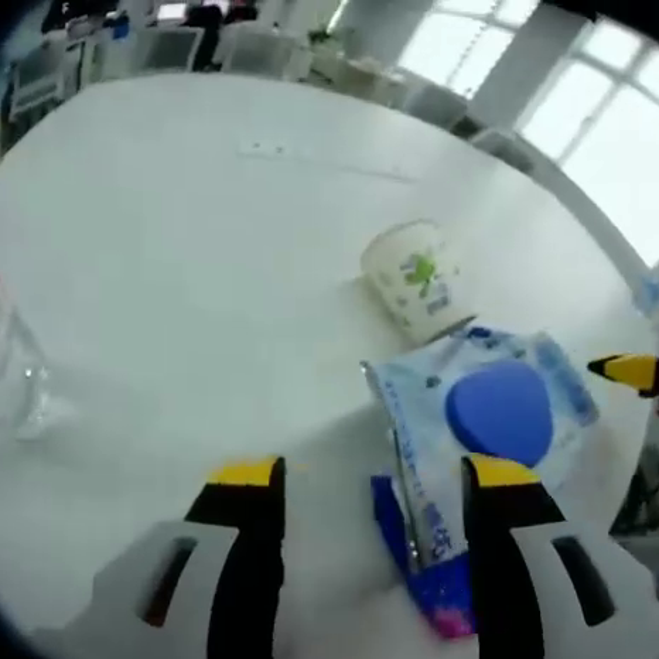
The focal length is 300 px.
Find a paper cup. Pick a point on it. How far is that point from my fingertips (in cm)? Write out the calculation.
Where the fingertips would meet: pixel (365, 447), depth ≈ 12.4 cm
Paper cup: pixel (410, 262), depth ≈ 20.1 cm
Ahead = object depth − fingertip depth = 20.1 − 12.4 = 7.7 cm
Right of the fingertips ≈ 3.0 cm
Down from the fingertips ≈ -9.8 cm
Distance = √(ahead² + right² + down²) = √(7.7² + 3.0² + (-9.8)²) = 12.8 cm
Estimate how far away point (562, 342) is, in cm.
35.5
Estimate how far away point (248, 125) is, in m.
0.35
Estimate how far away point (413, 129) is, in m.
0.74
